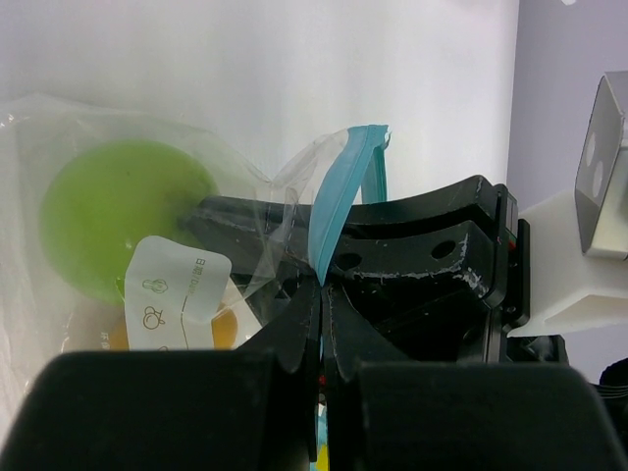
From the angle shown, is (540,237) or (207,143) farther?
(207,143)

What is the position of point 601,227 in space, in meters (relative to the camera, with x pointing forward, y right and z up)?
(0.099, 0.074, 0.002)

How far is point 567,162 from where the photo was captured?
0.573 meters

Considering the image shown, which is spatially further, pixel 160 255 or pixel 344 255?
pixel 160 255

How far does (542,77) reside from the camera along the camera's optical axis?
576 millimetres

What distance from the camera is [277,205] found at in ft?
0.530

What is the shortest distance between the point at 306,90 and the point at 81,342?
0.228 m

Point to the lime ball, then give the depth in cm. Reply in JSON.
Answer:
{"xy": [119, 217], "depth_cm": 20.2}

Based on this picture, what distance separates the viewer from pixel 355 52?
329 mm

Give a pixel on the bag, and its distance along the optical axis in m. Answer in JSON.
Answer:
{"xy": [236, 177], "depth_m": 0.263}

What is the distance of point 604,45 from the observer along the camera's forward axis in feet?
1.707

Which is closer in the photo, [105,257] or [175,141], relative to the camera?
[105,257]

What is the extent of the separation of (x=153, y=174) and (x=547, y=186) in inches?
23.43

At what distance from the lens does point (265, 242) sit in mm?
149

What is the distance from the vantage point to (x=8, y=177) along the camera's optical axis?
179 millimetres

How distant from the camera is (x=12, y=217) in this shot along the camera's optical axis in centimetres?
18.2

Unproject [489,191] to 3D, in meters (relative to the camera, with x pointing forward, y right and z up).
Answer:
(0.135, 0.060, 0.016)

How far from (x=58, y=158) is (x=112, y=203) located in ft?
0.109

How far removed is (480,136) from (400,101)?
191mm
